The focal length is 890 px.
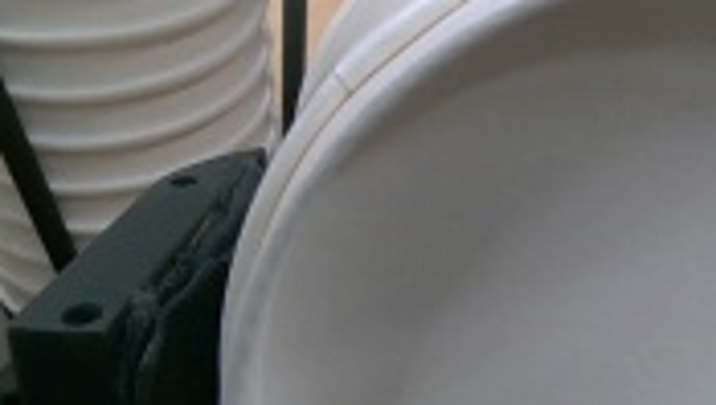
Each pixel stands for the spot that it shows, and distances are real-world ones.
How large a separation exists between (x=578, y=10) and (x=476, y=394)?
3.3 centimetres

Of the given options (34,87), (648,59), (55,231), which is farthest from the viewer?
(55,231)

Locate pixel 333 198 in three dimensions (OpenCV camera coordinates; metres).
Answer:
(-0.002, 0.000, 0.068)

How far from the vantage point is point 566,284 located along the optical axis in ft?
0.231

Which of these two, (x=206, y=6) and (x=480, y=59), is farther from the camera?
(x=206, y=6)

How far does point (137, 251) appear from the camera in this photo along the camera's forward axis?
0.081 meters

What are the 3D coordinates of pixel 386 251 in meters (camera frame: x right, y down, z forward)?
(0.003, 0.004, 0.071)

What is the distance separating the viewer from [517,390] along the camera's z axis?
0.073 m

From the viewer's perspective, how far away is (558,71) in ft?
0.213

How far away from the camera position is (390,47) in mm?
65

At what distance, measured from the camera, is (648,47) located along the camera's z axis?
0.063 m

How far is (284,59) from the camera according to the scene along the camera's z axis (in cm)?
24.8

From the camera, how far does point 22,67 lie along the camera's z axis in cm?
20.4

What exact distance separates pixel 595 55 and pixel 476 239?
0.057ft

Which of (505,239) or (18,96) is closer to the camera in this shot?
(505,239)

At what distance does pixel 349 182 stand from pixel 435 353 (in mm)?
17

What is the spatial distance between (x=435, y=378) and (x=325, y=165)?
0.021 metres

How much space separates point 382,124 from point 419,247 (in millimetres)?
11

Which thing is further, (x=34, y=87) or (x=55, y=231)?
(x=55, y=231)

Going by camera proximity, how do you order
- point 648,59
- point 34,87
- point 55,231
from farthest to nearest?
point 55,231 > point 34,87 > point 648,59

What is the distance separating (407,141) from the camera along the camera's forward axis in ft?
0.221

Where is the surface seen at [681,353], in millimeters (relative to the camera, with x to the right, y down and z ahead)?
(27, 13, 70)
